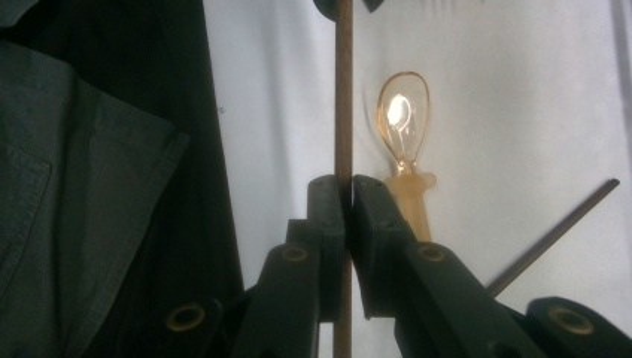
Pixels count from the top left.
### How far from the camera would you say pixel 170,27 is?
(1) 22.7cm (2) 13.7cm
(1) 22.7cm

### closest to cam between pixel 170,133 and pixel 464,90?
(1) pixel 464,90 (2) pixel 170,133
(1) pixel 464,90

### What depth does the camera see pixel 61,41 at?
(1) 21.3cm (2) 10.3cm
(1) 21.3cm

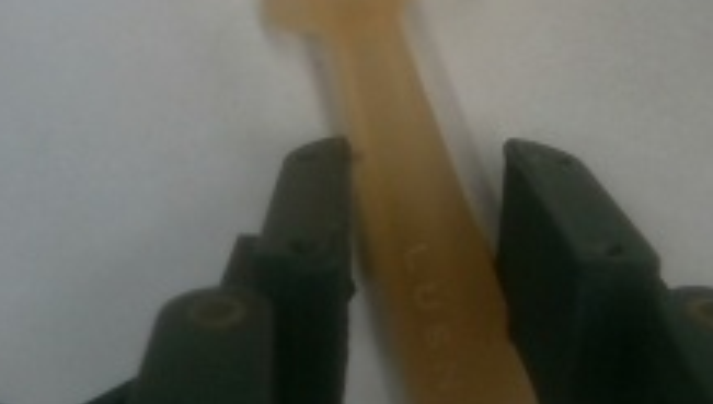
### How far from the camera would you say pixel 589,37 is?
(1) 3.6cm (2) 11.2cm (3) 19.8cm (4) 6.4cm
(2) 11.2cm

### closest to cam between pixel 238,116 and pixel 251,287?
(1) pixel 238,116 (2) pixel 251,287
(2) pixel 251,287

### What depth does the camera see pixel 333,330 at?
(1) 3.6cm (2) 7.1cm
(2) 7.1cm

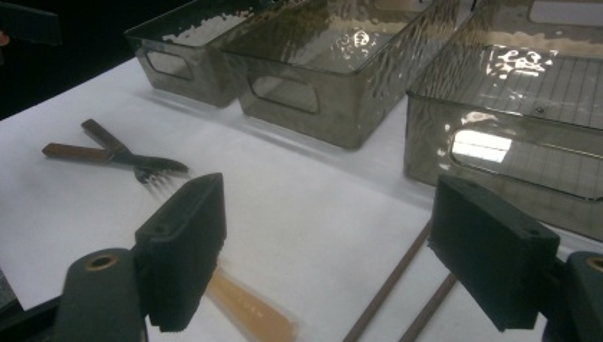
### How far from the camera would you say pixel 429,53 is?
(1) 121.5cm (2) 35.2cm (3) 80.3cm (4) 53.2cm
(2) 35.2cm

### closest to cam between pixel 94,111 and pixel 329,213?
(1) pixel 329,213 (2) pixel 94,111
(1) pixel 329,213

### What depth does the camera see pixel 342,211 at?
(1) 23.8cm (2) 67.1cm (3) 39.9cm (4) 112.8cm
(1) 23.8cm

